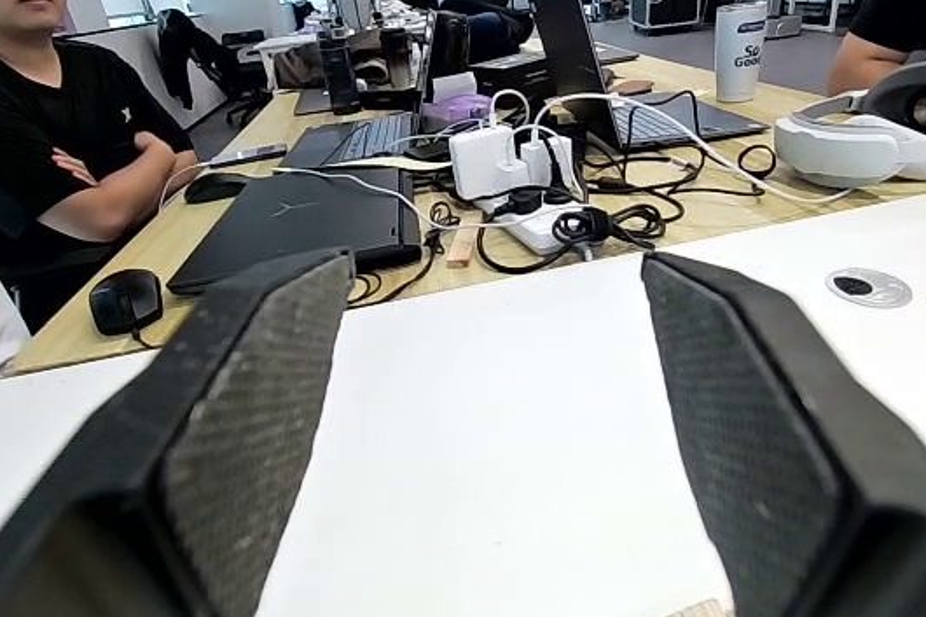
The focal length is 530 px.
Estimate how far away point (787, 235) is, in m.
0.528
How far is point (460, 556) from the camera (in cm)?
27.9
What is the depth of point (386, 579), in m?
0.273
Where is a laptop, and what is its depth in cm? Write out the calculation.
Position in the image: (301, 200)
Opposite edges: (206, 238), (410, 211)
Size in pixels = sqrt((410 - 206)^2 + (238 - 211)^2) = 206 px
Physical size ≈ 26.9 cm
Distance from the camera = focal length * physical size / size in pixels = 530 * 26.9 / 206 = 69.2 cm
